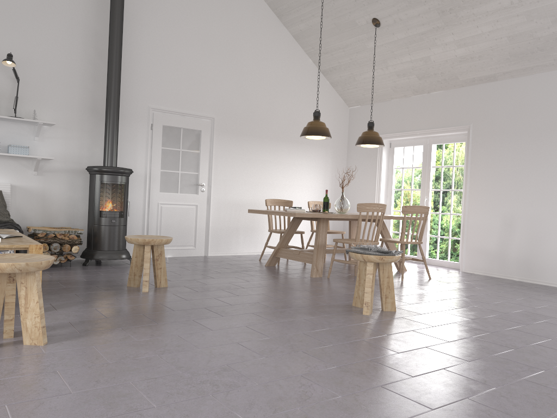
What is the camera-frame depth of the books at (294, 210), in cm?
603.1
